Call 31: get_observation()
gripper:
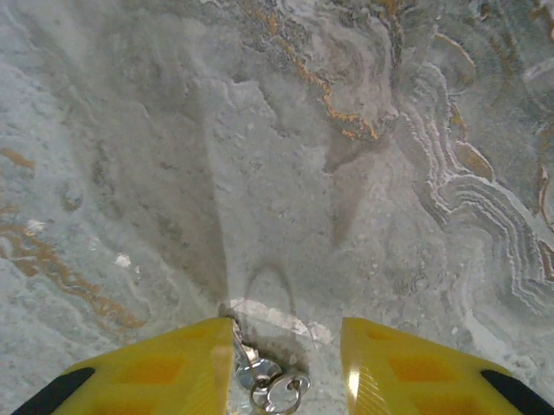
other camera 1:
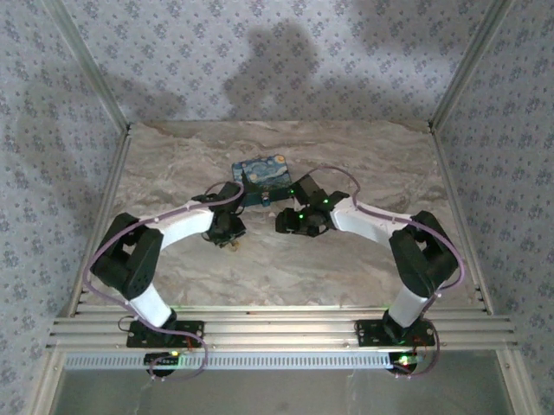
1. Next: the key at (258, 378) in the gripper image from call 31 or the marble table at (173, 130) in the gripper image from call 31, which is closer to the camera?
The marble table
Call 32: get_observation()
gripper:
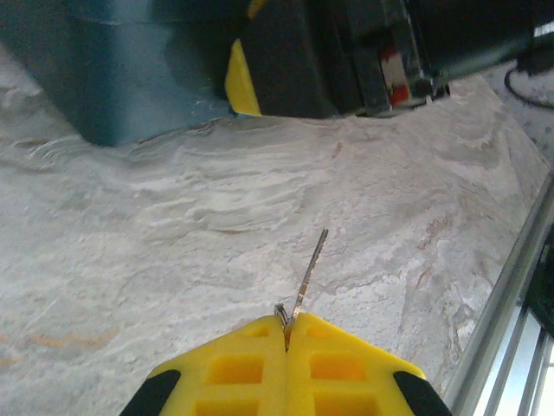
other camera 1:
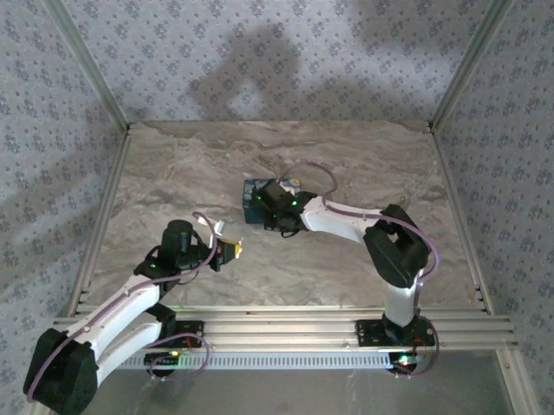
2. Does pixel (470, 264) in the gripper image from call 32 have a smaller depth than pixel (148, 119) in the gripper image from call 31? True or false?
False
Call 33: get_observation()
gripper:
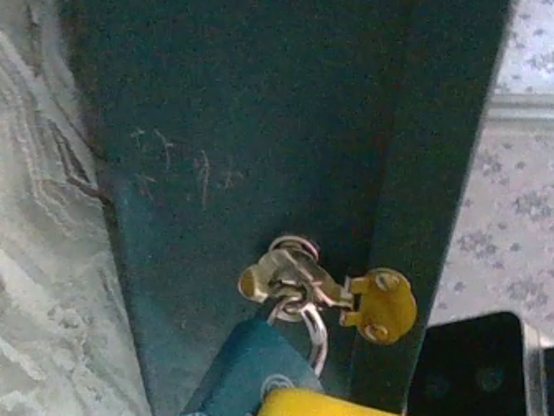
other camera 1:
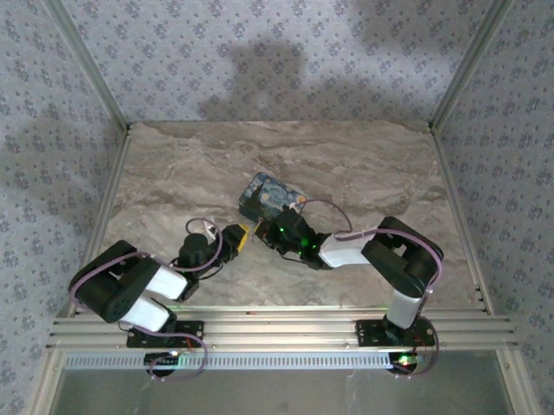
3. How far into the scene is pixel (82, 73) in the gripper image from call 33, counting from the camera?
16.1 centimeters
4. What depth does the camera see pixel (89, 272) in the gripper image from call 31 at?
8.7 centimeters
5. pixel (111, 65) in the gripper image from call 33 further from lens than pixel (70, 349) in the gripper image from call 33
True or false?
False
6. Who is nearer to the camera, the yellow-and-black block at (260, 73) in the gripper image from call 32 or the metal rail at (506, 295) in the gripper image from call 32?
The yellow-and-black block
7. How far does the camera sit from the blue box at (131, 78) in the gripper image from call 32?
14.8 centimeters
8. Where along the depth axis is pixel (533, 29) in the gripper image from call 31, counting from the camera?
8.6 centimeters
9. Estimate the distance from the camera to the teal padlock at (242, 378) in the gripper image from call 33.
11.8 centimeters
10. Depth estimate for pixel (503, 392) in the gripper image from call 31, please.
5.6 centimeters
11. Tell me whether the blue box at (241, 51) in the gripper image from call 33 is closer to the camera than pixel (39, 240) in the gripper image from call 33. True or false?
True
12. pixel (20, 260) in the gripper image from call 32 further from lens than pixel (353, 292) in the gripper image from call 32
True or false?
False
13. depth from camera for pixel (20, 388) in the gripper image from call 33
14.3 centimeters
